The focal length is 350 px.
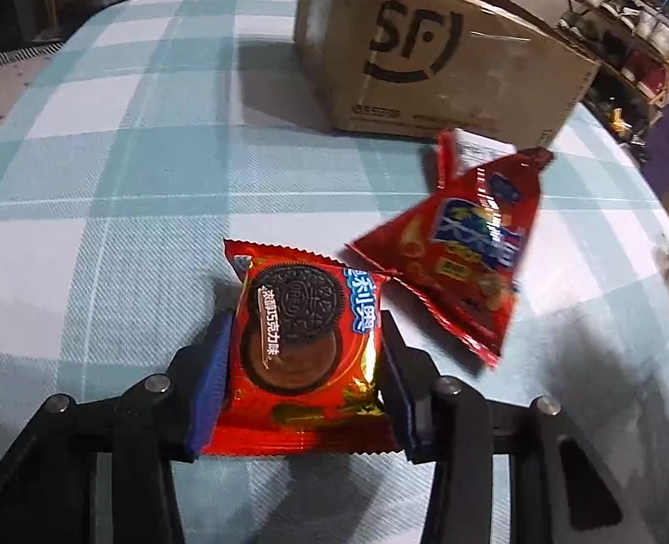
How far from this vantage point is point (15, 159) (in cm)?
14.9

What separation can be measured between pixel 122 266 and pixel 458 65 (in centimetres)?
21.3

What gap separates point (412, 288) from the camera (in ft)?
0.500

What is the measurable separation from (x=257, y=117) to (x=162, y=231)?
0.106 m

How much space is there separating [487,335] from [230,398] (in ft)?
0.356

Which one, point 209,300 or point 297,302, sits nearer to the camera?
point 297,302

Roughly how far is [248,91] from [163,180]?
106 millimetres

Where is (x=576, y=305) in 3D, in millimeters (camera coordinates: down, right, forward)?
(26, 152, 180)

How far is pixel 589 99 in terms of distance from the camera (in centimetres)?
117.0

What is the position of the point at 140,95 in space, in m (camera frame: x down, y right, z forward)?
(-0.126, -0.141, 0.202)

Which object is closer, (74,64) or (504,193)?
(504,193)

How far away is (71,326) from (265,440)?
0.309 ft

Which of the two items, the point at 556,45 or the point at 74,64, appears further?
the point at 74,64

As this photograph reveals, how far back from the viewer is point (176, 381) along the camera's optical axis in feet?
0.265

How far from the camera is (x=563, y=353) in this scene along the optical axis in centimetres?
16.0

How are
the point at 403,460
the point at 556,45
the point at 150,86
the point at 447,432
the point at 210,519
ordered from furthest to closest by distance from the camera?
the point at 150,86, the point at 556,45, the point at 403,460, the point at 210,519, the point at 447,432

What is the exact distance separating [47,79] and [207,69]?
160 mm

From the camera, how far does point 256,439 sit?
103mm

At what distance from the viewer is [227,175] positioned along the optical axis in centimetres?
17.7

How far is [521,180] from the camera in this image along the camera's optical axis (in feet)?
0.415

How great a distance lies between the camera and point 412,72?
0.175 meters

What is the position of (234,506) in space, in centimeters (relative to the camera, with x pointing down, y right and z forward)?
(8.5, -3.2, 10.0)

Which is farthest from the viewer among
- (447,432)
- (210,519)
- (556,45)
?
(556,45)
